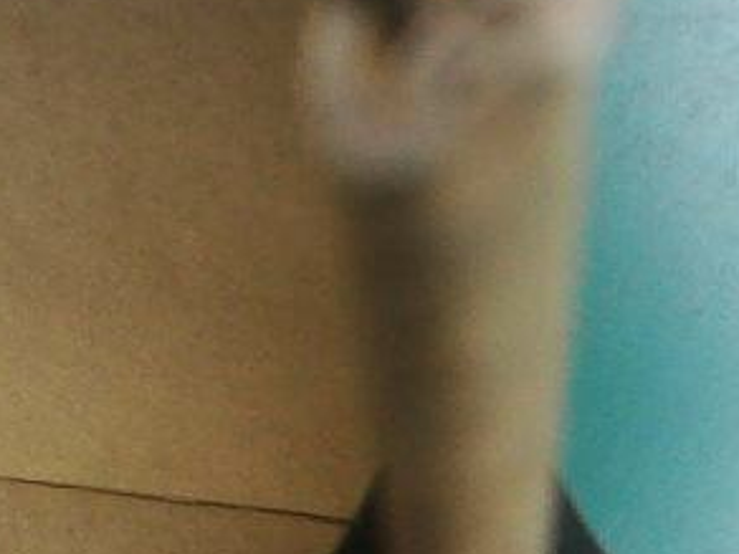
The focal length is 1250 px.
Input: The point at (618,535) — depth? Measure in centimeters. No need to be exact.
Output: Roughly 25 cm.
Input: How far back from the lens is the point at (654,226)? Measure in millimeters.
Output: The point at (654,226) sits about 250 mm away.
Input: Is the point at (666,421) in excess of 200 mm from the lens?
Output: Yes.
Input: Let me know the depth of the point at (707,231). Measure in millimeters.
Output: About 248 mm from the camera.
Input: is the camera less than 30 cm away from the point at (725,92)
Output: Yes.
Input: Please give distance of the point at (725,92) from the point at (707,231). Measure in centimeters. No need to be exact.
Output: approx 3 cm
